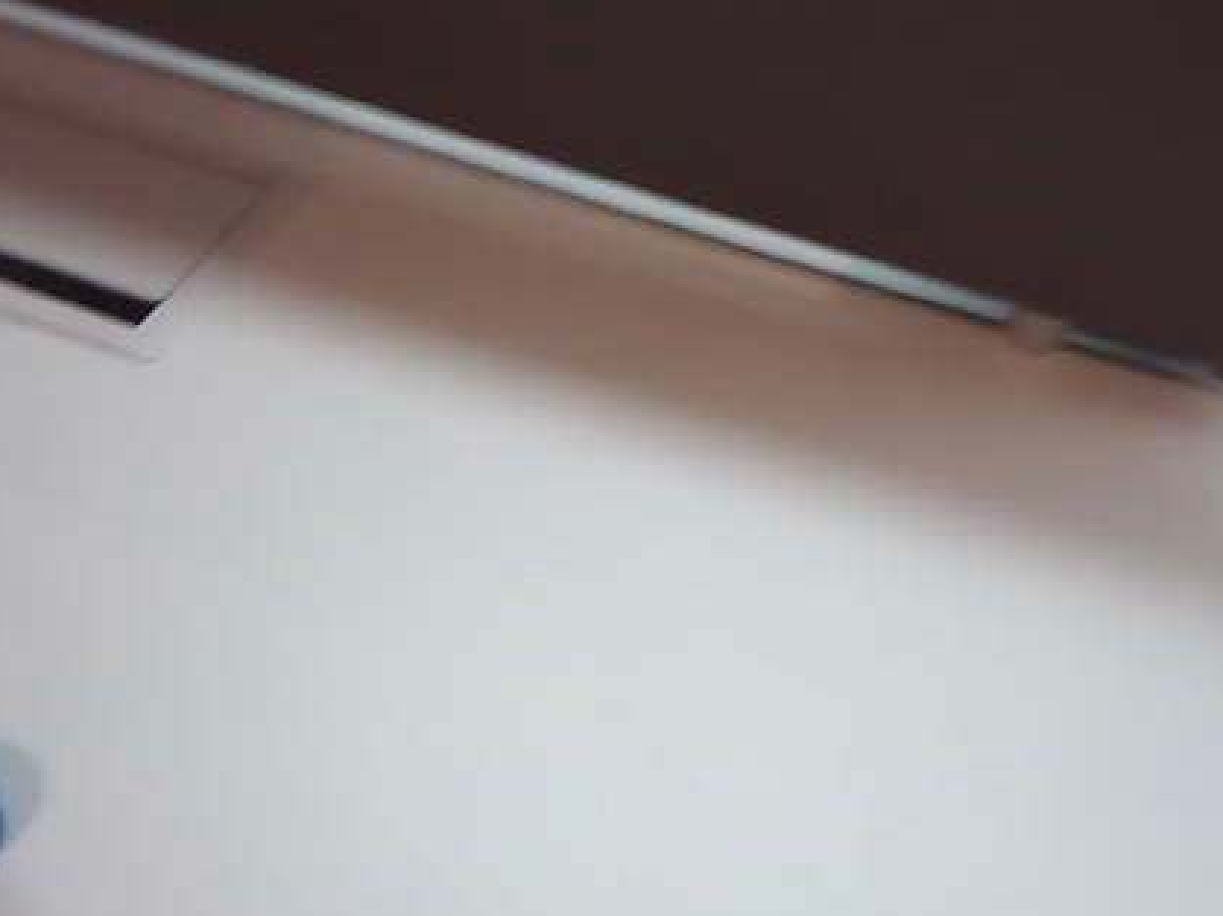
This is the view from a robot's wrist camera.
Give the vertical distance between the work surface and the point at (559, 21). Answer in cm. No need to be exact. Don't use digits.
Nine centimetres.

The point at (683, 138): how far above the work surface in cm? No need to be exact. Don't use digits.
Six centimetres.

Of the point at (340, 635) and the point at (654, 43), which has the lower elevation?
The point at (340, 635).

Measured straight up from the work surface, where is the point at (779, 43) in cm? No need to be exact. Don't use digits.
Eleven centimetres.

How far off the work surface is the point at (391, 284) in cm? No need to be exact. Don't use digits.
Zero centimetres.

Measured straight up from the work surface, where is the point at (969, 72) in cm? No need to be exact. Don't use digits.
Eleven centimetres.

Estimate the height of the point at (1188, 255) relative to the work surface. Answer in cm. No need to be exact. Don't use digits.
Seven centimetres.

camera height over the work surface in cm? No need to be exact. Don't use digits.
Thirty-six centimetres.

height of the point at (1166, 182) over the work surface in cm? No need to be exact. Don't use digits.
Nine centimetres.

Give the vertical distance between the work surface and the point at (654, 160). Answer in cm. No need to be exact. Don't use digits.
Four centimetres.

